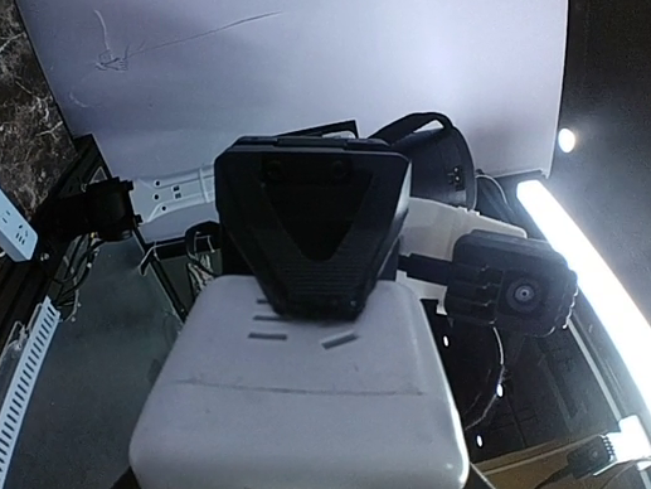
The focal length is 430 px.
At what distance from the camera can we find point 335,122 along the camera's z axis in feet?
2.513

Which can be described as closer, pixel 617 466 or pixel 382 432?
pixel 382 432

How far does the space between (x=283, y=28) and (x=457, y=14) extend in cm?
30.1

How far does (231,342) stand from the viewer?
8.1cm

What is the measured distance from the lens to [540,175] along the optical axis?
0.880 meters

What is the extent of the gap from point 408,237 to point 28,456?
510 millimetres

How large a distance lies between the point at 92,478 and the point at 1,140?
496mm

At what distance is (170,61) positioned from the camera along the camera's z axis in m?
0.649

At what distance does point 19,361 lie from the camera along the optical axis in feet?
1.392

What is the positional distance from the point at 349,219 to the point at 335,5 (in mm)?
629

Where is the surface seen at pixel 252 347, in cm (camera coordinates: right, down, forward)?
(-1.4, 2.0, 8.0)

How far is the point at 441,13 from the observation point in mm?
649

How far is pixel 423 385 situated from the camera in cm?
7.3

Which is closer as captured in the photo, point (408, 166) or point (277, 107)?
point (408, 166)

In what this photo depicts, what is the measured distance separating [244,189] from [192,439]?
7.6 centimetres

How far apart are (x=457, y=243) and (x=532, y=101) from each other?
754 mm

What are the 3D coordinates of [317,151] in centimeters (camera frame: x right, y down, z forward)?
(-0.2, -2.9, 13.5)

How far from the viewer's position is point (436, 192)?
0.235 meters

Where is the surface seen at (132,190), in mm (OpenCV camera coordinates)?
(-257, -71, 535)

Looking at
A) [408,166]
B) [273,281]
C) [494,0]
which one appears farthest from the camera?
[494,0]

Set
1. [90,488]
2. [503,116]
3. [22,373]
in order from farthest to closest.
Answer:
[503,116]
[90,488]
[22,373]

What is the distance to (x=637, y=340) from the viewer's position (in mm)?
444
